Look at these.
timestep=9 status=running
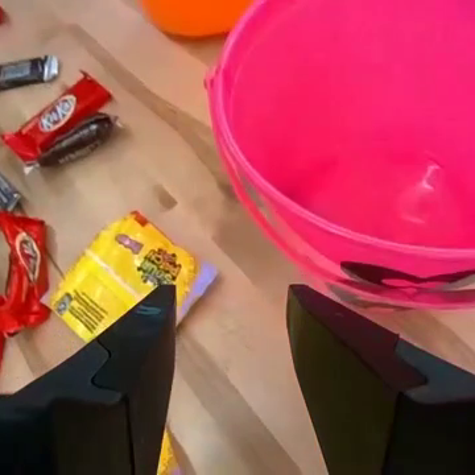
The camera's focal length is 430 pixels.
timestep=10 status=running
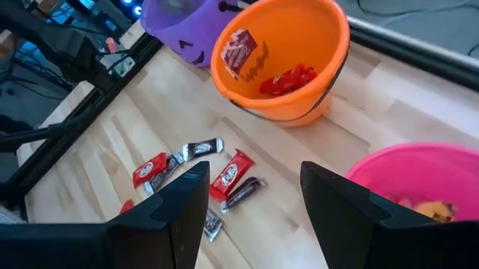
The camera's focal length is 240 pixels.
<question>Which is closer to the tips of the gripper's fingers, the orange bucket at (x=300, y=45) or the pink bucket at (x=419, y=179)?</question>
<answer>The pink bucket</answer>
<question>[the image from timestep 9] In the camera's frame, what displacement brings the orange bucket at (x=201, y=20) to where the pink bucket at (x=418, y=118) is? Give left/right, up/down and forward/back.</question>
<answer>Right: 11.9 cm, down: 9.7 cm and back: 8.8 cm</answer>
